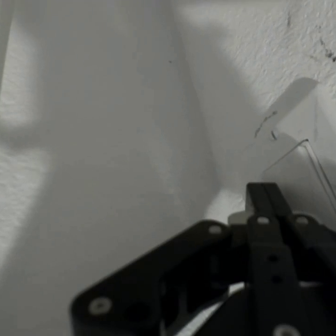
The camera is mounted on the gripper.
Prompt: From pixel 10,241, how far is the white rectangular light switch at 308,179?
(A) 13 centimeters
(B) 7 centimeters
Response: (A) 13 centimeters

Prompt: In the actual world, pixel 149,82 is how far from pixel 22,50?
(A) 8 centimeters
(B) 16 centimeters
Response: (A) 8 centimeters

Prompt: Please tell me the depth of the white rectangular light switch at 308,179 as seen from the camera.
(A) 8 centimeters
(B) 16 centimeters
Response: (B) 16 centimeters

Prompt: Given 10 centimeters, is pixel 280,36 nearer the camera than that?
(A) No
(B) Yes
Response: (A) No

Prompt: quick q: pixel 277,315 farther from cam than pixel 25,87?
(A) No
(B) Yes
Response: (A) No

